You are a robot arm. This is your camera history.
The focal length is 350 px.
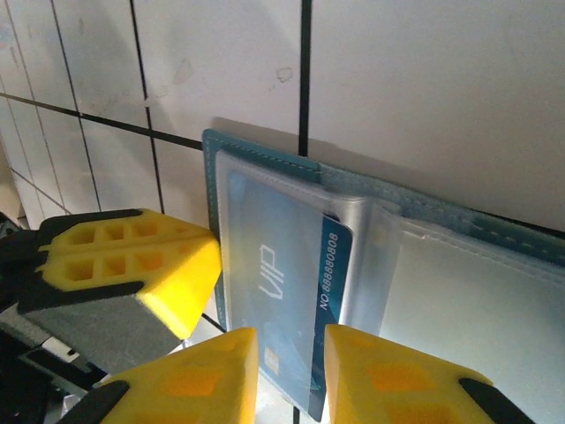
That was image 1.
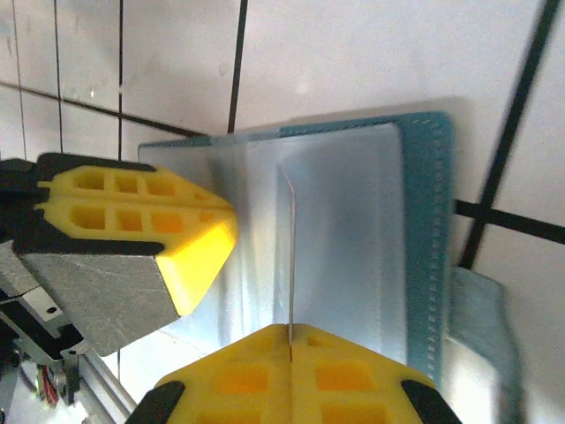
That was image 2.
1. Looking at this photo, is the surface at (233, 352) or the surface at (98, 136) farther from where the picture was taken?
The surface at (98, 136).
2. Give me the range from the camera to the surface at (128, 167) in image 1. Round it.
21 cm.
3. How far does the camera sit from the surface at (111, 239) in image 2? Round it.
10 cm.
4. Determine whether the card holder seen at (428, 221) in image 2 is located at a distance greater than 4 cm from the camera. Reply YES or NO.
YES.
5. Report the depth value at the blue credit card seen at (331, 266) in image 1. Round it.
10 cm.
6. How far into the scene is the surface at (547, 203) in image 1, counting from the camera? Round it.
7 cm.
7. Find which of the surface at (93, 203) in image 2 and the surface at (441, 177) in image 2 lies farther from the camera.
The surface at (93, 203) in image 2.
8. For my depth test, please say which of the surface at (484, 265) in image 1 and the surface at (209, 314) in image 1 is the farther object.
The surface at (209, 314) in image 1.
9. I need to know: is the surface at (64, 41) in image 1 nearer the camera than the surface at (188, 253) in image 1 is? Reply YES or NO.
NO.
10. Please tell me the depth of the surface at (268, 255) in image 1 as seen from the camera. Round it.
12 cm.
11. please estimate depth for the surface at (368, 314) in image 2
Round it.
11 cm.
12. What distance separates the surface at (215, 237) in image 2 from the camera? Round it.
12 cm.
